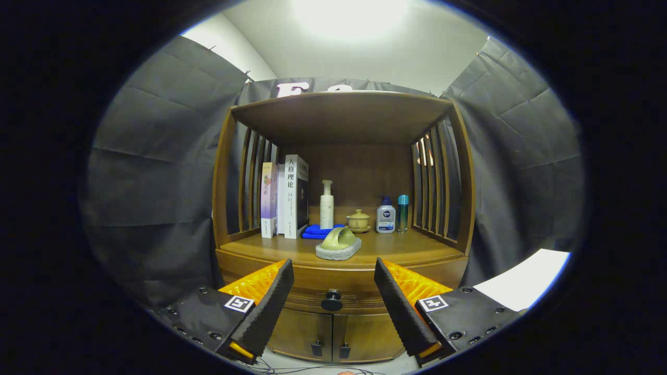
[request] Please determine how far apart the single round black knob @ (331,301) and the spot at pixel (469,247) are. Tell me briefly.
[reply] Around 0.291 meters, point to point.
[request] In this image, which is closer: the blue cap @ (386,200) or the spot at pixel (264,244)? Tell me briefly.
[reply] It's the spot at pixel (264,244).
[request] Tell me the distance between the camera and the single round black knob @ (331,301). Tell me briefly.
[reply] About 0.224 meters from the camera.
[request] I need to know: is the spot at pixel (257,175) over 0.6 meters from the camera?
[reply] nope
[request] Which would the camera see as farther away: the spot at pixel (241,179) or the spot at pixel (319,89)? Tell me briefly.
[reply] Looks like the spot at pixel (319,89).
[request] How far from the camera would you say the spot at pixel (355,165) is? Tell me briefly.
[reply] Somewhere near 0.644 meters.
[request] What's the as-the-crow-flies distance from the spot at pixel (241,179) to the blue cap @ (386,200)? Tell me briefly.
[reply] Straight line: 0.443 meters.
